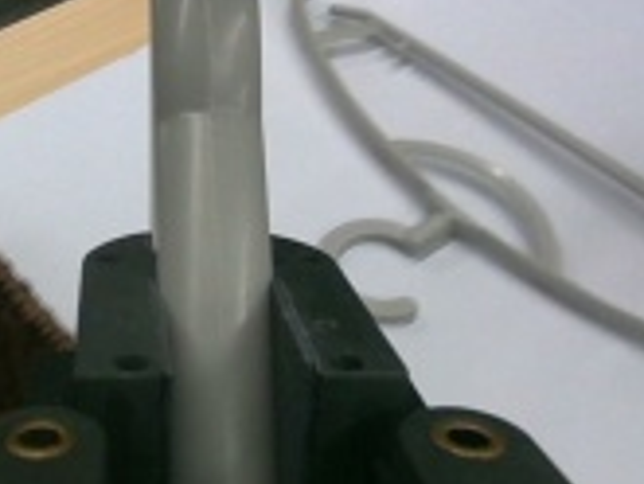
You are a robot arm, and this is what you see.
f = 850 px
The depth of pixel (532, 325) exceeds that of pixel (247, 298) by 36.6 cm.
Weighing pixel (575, 150) against pixel (122, 372) for camera distance, the nearer is pixel (122, 372).
Measured point to point, pixel (72, 306) and pixel (122, 302) are 33.7 cm apart.
From the viewpoint of this photo, pixel (122, 302) is 9.1 cm away.
As for pixel (72, 306) and pixel (329, 478), the farther away is pixel (72, 306).
Taking depth into account, pixel (122, 372) and pixel (247, 298) are 2.3 cm apart.
